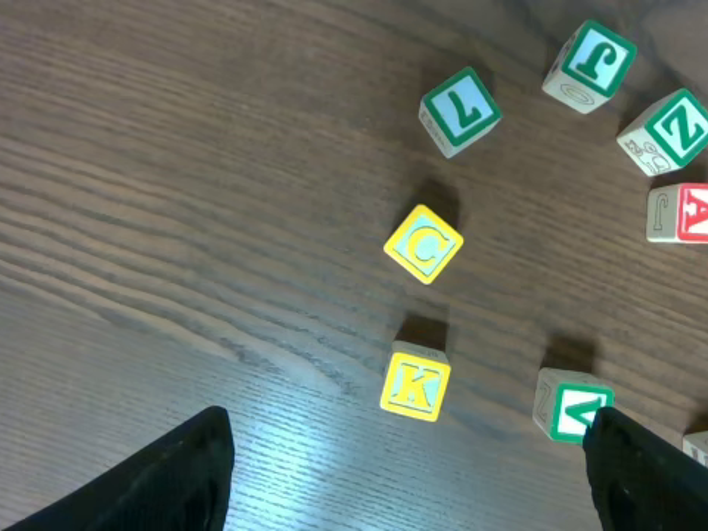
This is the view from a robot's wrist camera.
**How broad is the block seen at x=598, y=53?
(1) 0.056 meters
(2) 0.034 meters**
(2) 0.034 meters

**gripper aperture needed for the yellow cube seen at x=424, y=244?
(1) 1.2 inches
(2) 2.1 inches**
(1) 1.2 inches

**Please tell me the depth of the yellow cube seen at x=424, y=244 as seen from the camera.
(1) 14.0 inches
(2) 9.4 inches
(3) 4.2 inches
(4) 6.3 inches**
(2) 9.4 inches

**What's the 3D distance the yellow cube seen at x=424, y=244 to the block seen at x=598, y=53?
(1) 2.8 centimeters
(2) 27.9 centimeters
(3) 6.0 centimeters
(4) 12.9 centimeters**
(4) 12.9 centimeters

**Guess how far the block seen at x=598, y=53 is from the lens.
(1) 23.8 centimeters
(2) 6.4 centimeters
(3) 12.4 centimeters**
(1) 23.8 centimeters

